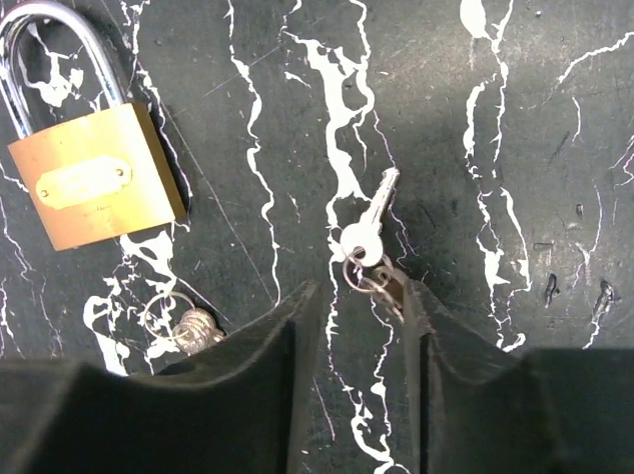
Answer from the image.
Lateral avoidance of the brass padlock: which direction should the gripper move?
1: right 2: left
1
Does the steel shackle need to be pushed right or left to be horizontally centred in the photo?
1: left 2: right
2
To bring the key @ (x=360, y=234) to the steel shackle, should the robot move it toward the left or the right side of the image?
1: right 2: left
2
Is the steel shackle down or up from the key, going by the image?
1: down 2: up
2
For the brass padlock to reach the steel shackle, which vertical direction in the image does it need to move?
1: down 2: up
2
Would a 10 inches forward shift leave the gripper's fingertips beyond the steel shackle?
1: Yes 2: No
1
